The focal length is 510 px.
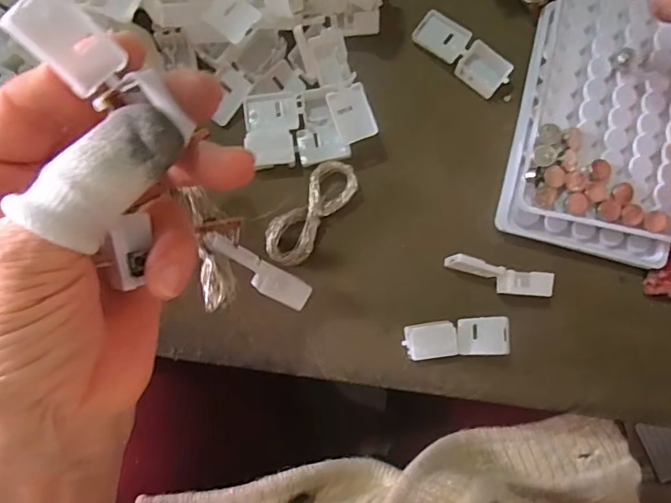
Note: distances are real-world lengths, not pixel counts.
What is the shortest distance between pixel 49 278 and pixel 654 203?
0.279m

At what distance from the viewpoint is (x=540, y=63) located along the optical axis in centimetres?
27.5

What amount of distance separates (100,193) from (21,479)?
100 mm

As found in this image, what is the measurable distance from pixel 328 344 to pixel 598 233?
6.21 inches

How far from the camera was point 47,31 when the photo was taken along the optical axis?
0.144m

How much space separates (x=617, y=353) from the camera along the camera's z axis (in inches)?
10.98

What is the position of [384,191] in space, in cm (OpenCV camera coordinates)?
(2.7, -3.3, 27.9)

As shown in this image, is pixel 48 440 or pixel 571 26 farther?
pixel 571 26

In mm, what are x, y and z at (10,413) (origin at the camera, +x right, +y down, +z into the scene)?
(-95, 47, 148)

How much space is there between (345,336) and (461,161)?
115 mm

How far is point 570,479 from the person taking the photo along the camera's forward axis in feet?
1.081

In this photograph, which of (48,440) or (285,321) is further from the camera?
(285,321)

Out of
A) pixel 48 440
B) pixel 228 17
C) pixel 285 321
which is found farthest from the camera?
pixel 285 321

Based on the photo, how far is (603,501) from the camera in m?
0.325

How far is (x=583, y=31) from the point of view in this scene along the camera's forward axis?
26.9cm

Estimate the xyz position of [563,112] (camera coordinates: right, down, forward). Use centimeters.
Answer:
(11.9, -7.2, 26.7)

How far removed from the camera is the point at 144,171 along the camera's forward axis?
150 millimetres

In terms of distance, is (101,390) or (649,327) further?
(649,327)

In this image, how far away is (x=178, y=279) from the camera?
16.8cm

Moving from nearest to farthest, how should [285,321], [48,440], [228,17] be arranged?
[48,440] → [228,17] → [285,321]

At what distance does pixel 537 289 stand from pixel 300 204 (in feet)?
0.431

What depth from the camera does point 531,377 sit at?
0.276 metres
